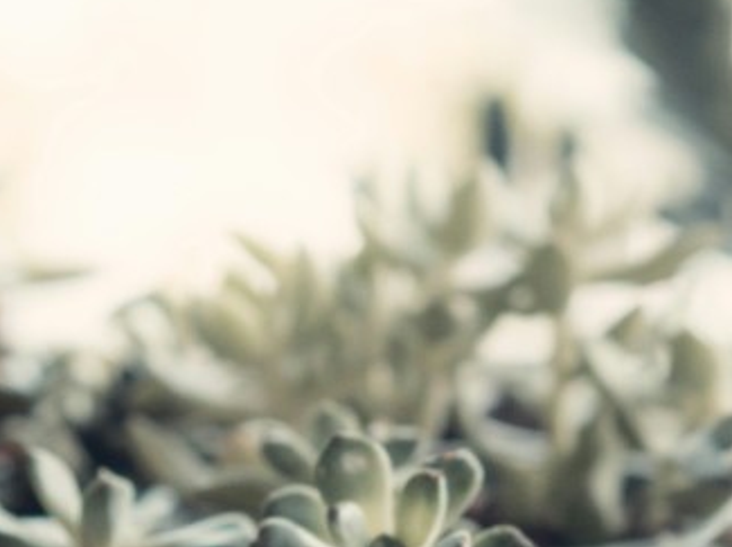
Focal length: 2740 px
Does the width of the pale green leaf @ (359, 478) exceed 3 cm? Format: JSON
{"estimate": false}
